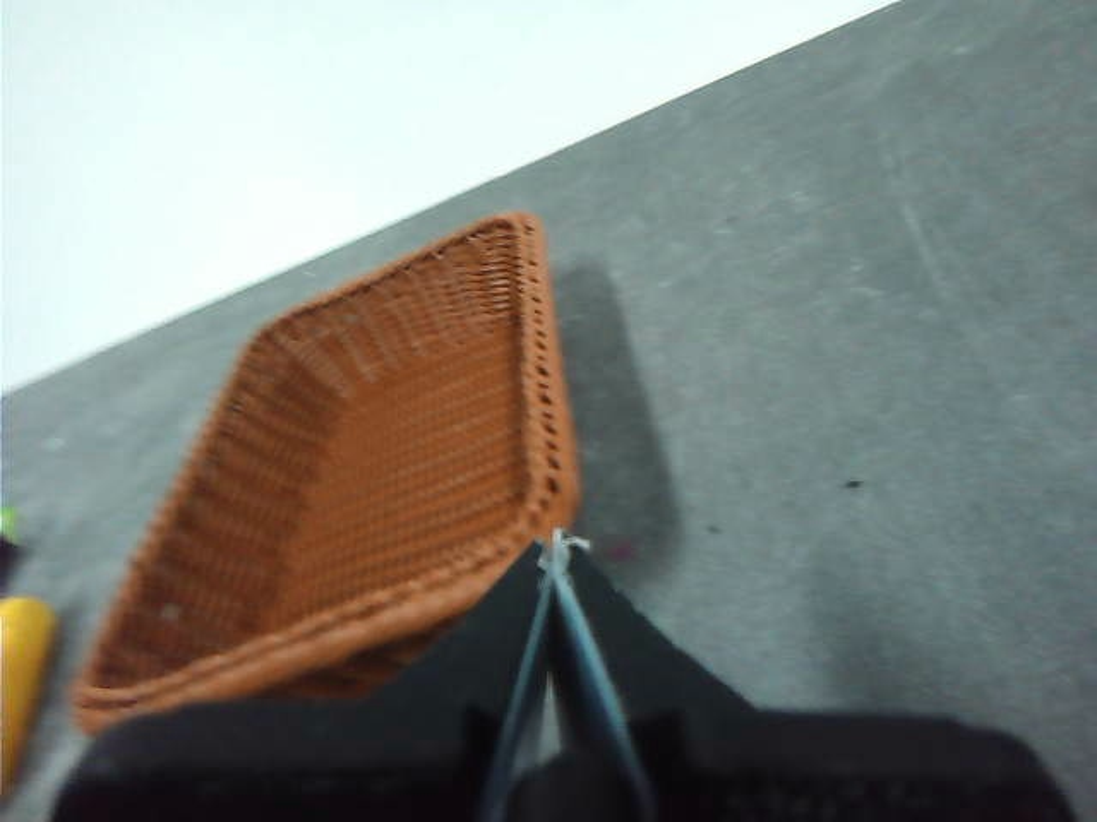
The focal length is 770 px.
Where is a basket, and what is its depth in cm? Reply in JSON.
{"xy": [383, 454], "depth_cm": 41.3}
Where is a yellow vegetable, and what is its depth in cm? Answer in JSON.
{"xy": [28, 624], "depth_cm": 40.4}
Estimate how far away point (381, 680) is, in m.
0.286
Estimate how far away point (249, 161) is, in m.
0.709
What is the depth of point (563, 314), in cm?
46.4
